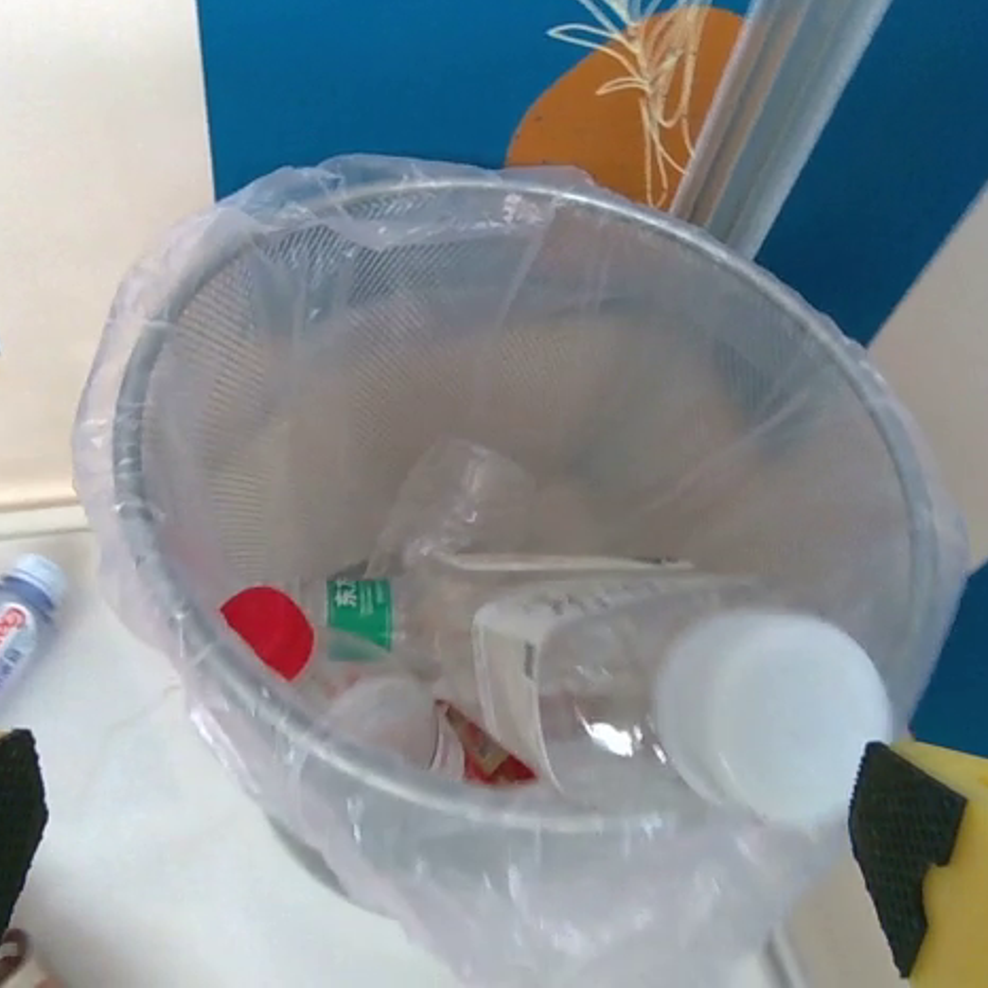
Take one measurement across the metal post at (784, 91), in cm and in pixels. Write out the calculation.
True span ≈ 5.6 cm
Endpoints: (729, 62), (830, 116)
Apparent span = √((830 - 729)² + (116 - 62)²) = 115 px
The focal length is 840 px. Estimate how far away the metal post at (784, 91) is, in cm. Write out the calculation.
Distance = focal length × true span / apparent span = 840 × 5.6 / 115 = 40.9 cm
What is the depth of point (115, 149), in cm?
37.4
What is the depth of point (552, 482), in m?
0.46
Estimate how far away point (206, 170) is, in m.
0.39
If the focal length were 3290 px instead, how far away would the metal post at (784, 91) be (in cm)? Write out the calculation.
Distance = focal length × true span / apparent span = 3290 × 5.6 / 115 = 160.2 cm
